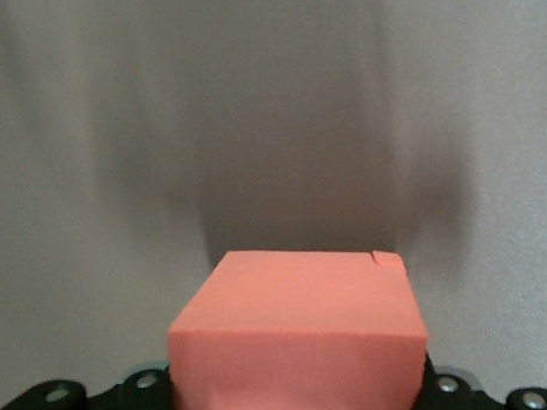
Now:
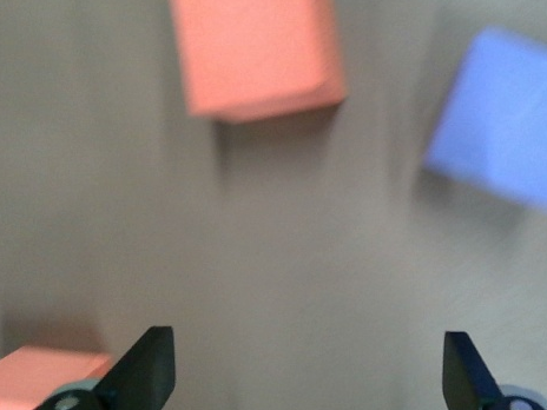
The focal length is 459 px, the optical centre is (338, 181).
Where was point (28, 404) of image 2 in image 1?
[363, 320]
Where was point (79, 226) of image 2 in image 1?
[350, 22]
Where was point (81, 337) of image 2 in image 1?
[358, 220]
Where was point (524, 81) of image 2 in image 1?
out of view
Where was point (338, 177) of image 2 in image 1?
out of view
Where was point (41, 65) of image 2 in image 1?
out of view
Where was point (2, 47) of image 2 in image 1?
out of view
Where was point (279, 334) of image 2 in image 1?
out of view
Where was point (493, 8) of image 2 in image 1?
out of view
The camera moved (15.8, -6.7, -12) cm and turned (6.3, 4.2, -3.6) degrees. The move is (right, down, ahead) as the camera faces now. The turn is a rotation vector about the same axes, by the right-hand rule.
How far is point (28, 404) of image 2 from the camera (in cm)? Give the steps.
In image 1: (363, 320)
Lens distortion: small
With the camera's turn undone = (363, 320) rotated by (-6.3, -4.2, 3.6) degrees = (319, 377)
Disparity in x = 319 - 28 = 291 px
Pixels from centre = 319 - 338 = -19 px
Depth = (focal length · move right - pixels from centre · move ahead) / disparity = (459 · 15.8 - (-19) · (-12)) / 291 = (7252.2 - 228) / 291 = 7024.2 / 291 = 24.1 cm
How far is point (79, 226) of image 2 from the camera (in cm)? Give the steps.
In image 1: (350, 22)
Lens distortion: small
With the camera's turn undone = (350, 22) rotated by (-6.3, -4.2, 3.6) degrees = (325, 77)
Disparity in x = 325 - 79 = 246 px
Pixels from centre = 325 - 338 = -13 px
Depth = (focal length · move right - pixels from centre · move ahead) / disparity = (459 · 15.8 - (-13) · (-12)) / 246 = (7252.2 - 156) / 246 = 7096.2 / 246 = 28.8 cm
